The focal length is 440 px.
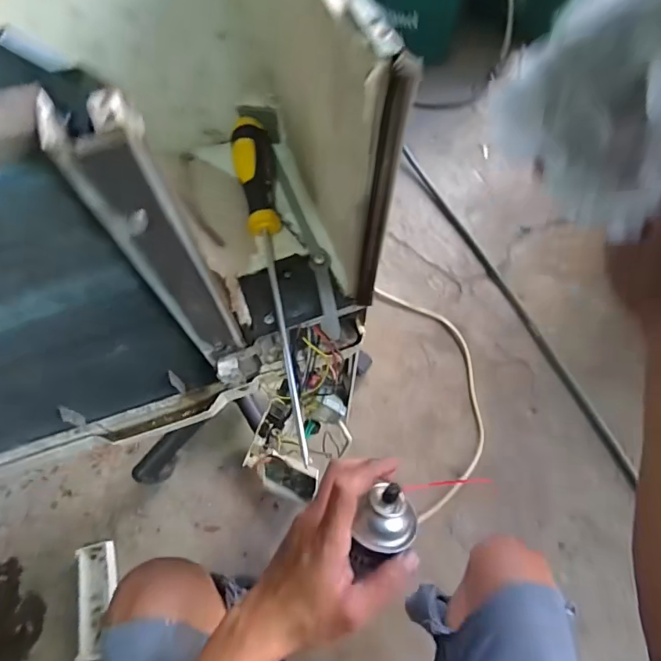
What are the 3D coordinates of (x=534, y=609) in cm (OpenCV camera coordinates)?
(24.2, 33.4, 50.9)

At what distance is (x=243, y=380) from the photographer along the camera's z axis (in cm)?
42.8

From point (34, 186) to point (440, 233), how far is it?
40.81 inches

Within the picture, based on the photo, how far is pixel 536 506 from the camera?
0.843 metres

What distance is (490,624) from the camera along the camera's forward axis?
19.92 inches

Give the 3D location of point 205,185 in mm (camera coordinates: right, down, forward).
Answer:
(-121, -139, 433)

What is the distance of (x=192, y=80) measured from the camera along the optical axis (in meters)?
0.377

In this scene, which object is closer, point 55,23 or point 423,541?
point 55,23

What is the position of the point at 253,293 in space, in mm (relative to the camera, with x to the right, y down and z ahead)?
(-66, -30, 377)

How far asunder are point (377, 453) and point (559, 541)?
382 millimetres

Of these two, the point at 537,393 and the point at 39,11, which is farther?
the point at 537,393

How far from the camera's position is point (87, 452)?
90.4 centimetres

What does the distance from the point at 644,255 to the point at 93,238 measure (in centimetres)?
30.6

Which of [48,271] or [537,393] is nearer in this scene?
[48,271]

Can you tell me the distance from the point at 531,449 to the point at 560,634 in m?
0.438

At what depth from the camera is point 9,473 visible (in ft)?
2.899

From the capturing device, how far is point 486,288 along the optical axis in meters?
1.055

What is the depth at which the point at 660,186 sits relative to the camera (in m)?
0.251

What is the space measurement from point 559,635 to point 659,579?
0.980 ft

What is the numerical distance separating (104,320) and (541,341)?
940 millimetres

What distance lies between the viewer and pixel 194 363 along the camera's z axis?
1.299 feet

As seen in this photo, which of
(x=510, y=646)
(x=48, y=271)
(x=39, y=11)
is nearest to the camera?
(x=48, y=271)

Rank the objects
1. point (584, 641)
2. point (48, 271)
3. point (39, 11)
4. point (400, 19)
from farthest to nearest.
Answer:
point (400, 19) → point (584, 641) → point (39, 11) → point (48, 271)
